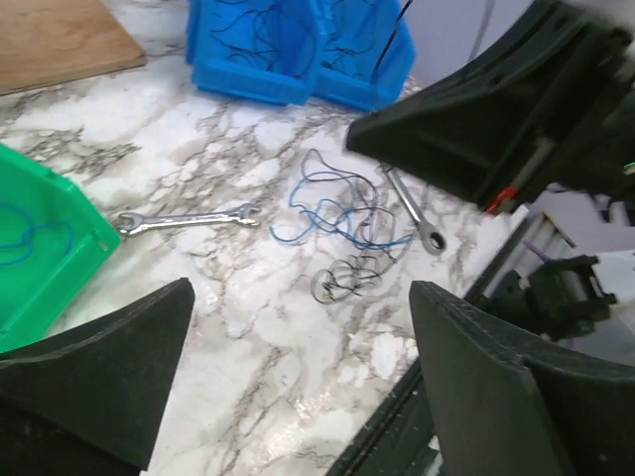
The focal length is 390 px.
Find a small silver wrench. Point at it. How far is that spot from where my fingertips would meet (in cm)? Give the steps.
Where the fingertips would meet: pixel (303, 291), depth: about 14.9 cm
Small silver wrench: pixel (135, 223), depth: about 37.6 cm
Forward = object depth - fingertip depth = 37.6 - 14.9 = 22.7 cm
Right of the fingertips: about -17.3 cm
Down from the fingertips: about -3.7 cm
Distance = sqrt(forward^2 + right^2 + down^2) = sqrt(22.7^2 + (-17.3)^2 + (-3.7)^2) = 28.8 cm
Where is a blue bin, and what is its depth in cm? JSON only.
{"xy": [259, 49], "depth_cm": 57.6}
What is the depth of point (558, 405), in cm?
6.1
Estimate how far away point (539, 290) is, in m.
0.468
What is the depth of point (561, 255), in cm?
70.9
